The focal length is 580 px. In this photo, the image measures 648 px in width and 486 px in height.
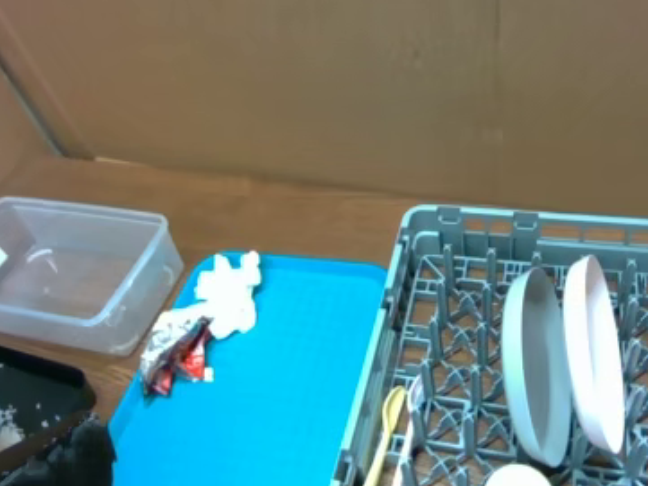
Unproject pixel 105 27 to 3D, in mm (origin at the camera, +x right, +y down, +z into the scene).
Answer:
(-325, -323, 898)

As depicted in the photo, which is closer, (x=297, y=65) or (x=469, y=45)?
(x=469, y=45)

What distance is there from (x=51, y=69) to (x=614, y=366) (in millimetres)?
984

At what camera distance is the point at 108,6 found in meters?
0.861

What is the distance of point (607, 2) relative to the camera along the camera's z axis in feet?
1.882

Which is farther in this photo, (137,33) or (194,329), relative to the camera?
(137,33)

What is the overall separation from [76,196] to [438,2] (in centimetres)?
73.9

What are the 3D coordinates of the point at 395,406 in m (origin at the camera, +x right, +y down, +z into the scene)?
(0.079, 0.177, 0.631)

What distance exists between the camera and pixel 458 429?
619 mm

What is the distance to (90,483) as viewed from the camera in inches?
3.68

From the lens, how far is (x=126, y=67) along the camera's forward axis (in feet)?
3.097

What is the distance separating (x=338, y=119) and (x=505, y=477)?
54.4 cm

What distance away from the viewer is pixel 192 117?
968 millimetres

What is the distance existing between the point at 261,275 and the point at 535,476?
459 millimetres

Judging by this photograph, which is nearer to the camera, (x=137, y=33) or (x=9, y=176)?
(x=137, y=33)

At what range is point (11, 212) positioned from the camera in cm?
94.9

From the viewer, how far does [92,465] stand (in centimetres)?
9.4

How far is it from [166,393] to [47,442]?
0.692 metres

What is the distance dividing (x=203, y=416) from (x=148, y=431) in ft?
0.223

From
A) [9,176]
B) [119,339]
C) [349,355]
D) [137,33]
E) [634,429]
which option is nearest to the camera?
[634,429]

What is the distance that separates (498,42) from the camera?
2.154ft

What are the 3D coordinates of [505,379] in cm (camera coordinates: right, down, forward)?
(15.1, 11.3, 47.2)

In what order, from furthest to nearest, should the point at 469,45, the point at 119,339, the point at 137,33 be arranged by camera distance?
the point at 137,33
the point at 119,339
the point at 469,45
